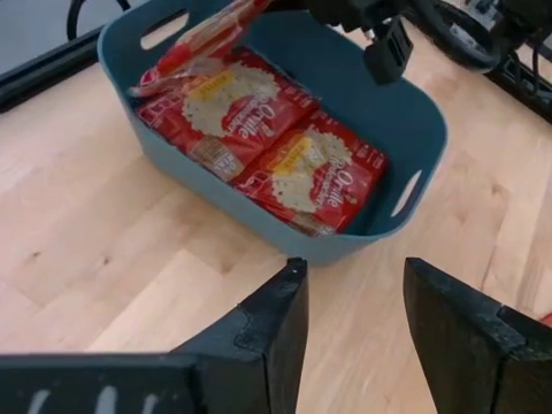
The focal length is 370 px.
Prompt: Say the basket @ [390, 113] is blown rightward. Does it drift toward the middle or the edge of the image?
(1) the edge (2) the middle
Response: 1

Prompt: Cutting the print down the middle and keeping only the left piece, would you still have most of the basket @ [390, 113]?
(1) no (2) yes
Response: 1

